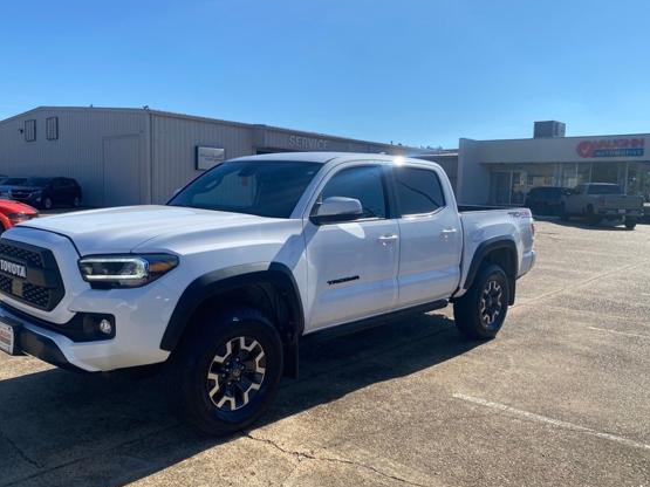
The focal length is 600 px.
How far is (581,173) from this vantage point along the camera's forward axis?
122 ft

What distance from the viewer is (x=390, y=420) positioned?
4.29 m

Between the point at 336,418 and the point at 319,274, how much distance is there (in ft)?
3.46

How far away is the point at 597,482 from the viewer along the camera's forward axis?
3.52m

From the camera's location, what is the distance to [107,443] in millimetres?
3822

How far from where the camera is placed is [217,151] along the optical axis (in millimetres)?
27593

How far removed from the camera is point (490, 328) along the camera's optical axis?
6.56 m

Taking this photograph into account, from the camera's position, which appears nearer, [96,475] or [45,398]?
[96,475]

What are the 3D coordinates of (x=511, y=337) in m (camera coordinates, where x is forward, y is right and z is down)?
(6.81, 2.12, 1.08)

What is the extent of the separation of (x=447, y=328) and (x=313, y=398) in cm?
287

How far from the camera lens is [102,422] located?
4.14 metres

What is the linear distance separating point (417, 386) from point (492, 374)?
0.86 meters

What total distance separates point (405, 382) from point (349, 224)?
59.0 inches

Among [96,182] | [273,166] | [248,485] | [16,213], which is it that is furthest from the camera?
[96,182]

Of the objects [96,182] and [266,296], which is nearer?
[266,296]

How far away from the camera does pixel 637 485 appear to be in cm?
351

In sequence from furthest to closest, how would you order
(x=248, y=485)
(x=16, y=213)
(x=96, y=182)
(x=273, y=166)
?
(x=96, y=182) → (x=16, y=213) → (x=273, y=166) → (x=248, y=485)

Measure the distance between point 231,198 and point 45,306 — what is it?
5.89ft

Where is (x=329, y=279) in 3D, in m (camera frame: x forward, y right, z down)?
(4.51, 0.03, 0.27)

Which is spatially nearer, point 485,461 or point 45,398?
point 485,461

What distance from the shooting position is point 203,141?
27.4 meters

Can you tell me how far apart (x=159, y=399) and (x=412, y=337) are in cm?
302

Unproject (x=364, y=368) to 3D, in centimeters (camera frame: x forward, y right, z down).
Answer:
(547, 37, 115)
